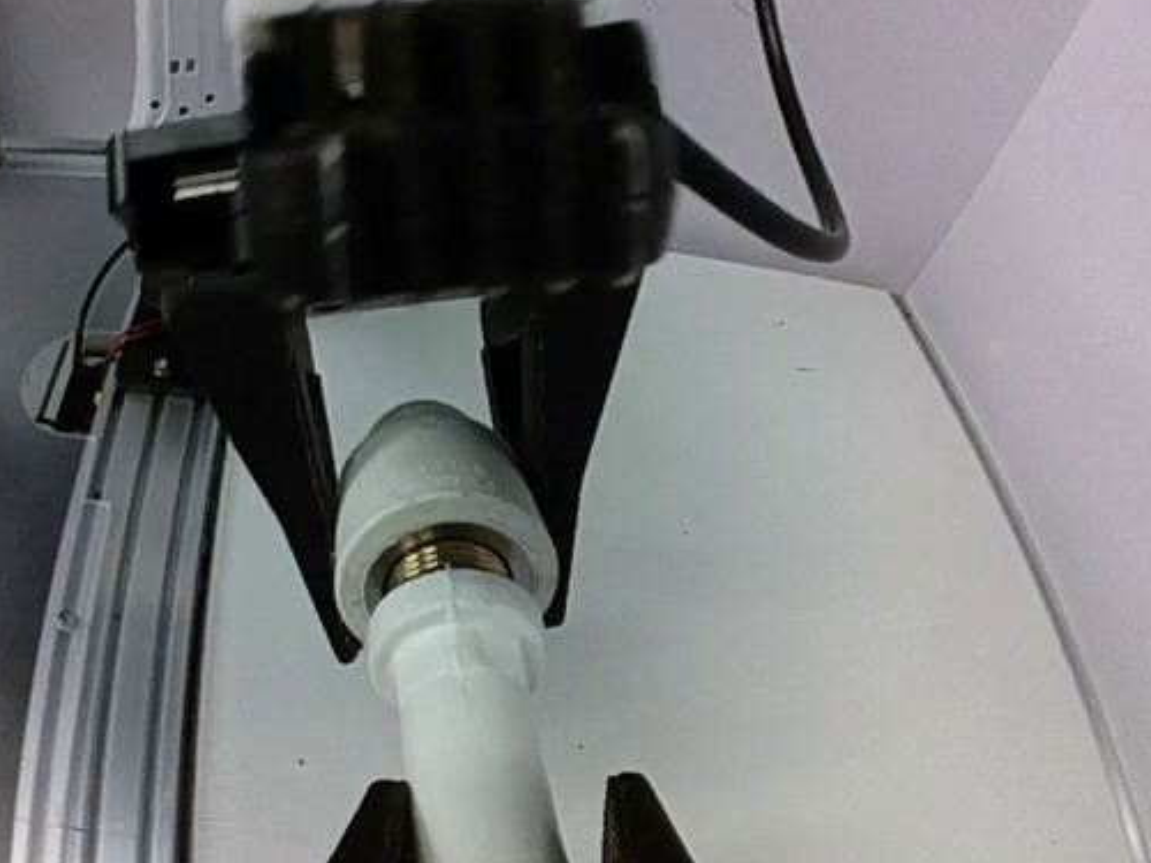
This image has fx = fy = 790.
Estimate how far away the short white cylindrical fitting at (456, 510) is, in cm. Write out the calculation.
Physical span: about 3.3 cm
Opposite edges: (337, 529), (533, 498)
Span in the image = sqrt((533 - 337)^2 + (529 - 498)^2) = 198 px
Depth = focal length * physical span / span in the image = 790 * 3.3 / 198 = 13.2 cm
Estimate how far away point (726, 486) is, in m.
0.613
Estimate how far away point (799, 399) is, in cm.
70.7
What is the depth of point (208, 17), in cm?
40.4
